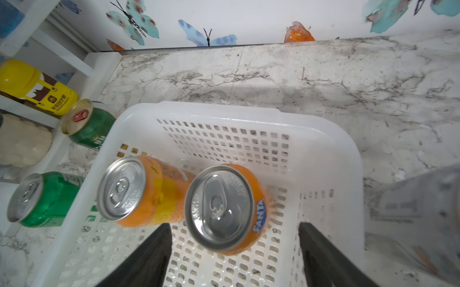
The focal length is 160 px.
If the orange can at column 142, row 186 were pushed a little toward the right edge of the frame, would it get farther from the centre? No
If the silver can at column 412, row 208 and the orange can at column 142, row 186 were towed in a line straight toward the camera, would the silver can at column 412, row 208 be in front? Yes
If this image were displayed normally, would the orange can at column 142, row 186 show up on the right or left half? Left
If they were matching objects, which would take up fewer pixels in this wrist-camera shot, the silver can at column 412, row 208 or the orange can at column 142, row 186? The orange can
